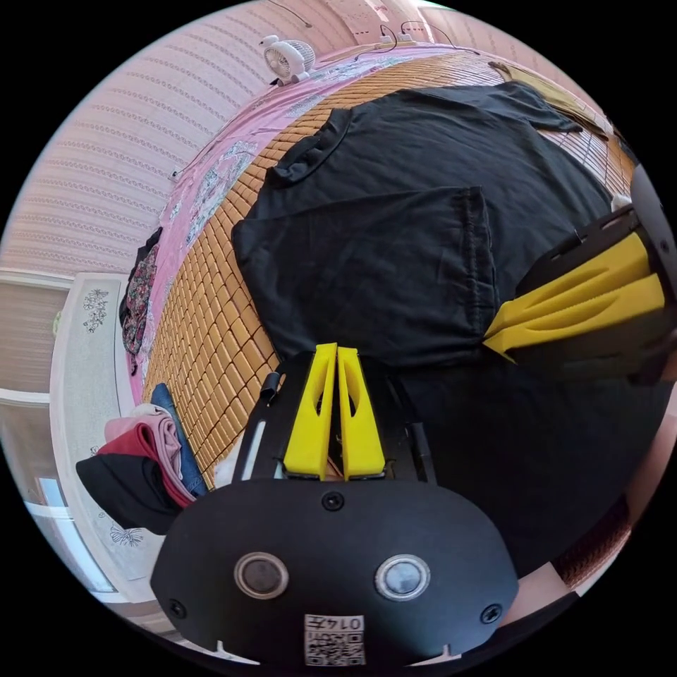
<question>Is the surface at (x=222, y=417) more remote from the camera than the surface at (x=350, y=432)? (yes/no)</question>
<answer>yes</answer>
<question>What is the distance between the camera and the surface at (x=282, y=501)? (Unit: millimeters)</question>
<answer>44</answer>
<question>Tell me the distance from the viewpoint to the surface at (x=423, y=295). (Unit: millimeters)</question>
<answer>152</answer>
<question>Depth reading at the surface at (x=255, y=345)? (Unit: millimeters)</question>
<answer>230</answer>
<question>What depth does the camera see the surface at (x=187, y=244) at? (Unit: millimeters)</question>
<answer>388</answer>
<question>How far away from the viewer does the surface at (x=370, y=302) sit? (Unit: millimeters)</question>
<answer>171</answer>
